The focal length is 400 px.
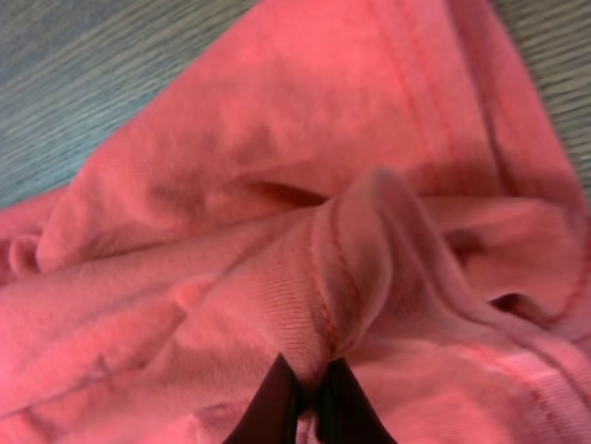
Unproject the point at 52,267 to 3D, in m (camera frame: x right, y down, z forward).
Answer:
(-0.093, 0.017, 0.157)

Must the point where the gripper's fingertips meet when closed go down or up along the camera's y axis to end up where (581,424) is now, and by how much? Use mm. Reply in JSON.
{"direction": "down", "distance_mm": 17}

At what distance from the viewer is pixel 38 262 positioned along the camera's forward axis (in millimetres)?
159

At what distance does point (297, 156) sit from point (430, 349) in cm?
6.4

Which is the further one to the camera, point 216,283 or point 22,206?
point 22,206

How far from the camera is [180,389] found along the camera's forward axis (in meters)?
0.139

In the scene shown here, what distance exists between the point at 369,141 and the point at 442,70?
25 mm

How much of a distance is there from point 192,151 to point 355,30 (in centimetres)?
5.7

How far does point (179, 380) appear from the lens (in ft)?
0.457

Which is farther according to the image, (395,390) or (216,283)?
(216,283)

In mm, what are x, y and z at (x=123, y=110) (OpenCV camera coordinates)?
(-61, -40, 145)

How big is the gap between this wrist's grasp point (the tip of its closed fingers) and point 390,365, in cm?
2.6

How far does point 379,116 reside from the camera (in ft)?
0.340

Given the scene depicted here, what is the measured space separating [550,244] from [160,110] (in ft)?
0.375

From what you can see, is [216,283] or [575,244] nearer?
[575,244]

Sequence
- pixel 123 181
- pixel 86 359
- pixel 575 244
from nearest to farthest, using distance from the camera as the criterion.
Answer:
pixel 575 244
pixel 123 181
pixel 86 359

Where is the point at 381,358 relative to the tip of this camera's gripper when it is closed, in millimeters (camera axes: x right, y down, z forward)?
(19, 3, 13)

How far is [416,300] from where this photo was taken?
98 millimetres

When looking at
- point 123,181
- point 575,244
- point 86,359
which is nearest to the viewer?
point 575,244

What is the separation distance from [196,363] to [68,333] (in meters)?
0.056

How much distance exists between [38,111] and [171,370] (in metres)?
0.113

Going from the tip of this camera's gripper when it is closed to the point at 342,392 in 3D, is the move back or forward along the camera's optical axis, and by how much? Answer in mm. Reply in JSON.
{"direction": "back", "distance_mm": 26}

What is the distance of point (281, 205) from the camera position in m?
0.122

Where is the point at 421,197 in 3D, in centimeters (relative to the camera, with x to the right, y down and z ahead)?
(3.3, -0.6, 10.2)

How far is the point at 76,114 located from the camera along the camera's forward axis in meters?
0.153

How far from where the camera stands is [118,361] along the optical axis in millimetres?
151

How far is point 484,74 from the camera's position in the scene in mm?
93
